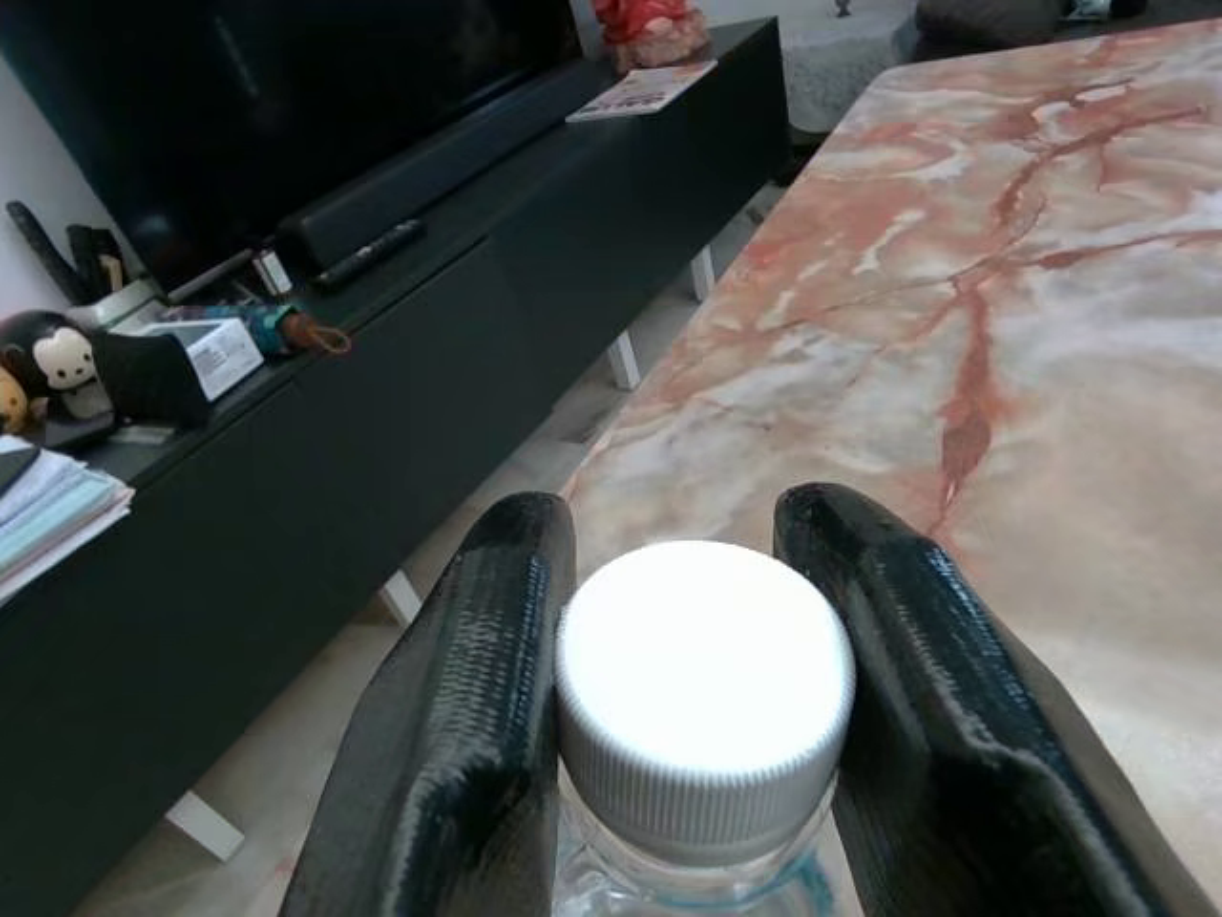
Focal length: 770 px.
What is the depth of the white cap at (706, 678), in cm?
7.0
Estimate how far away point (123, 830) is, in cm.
81.6
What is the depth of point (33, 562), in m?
0.687
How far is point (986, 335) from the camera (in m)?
0.331
